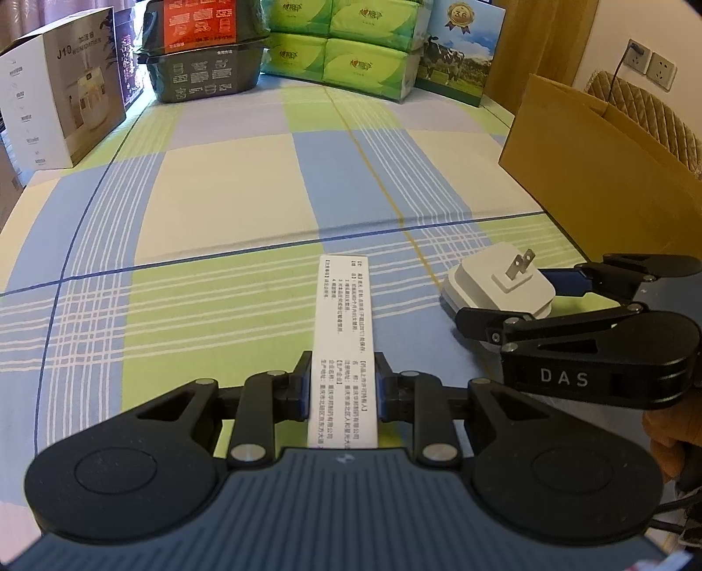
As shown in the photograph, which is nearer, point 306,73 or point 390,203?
point 390,203

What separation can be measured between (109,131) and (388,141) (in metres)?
0.376

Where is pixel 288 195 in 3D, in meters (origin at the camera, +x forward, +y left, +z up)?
(0.273, 0.048, 0.073)

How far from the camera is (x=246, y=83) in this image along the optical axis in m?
0.418

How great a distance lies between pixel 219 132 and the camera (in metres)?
0.337

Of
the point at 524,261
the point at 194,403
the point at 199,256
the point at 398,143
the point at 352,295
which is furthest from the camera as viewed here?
the point at 398,143

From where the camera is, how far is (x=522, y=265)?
0.607ft

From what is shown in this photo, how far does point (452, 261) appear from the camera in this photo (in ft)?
0.808

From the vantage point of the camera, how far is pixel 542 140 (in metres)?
0.287

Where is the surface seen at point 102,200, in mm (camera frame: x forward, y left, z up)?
(248, 235, 78)

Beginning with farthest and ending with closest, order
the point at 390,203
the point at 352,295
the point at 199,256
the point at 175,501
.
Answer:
the point at 390,203 > the point at 199,256 > the point at 352,295 > the point at 175,501

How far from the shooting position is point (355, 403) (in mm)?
120

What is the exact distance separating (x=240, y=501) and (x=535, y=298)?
0.636 ft

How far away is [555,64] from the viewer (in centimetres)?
63.7

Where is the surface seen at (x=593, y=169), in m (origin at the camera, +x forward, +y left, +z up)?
(0.235, -0.239, 0.107)

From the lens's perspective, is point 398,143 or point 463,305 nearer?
point 463,305

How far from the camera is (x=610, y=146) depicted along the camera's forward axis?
0.206 metres

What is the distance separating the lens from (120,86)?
316 millimetres

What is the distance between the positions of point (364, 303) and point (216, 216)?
162 mm

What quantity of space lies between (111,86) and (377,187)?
15.14 inches

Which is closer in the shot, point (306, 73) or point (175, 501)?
point (175, 501)

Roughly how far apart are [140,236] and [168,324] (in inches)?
3.68

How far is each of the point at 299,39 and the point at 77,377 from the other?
1.737 feet
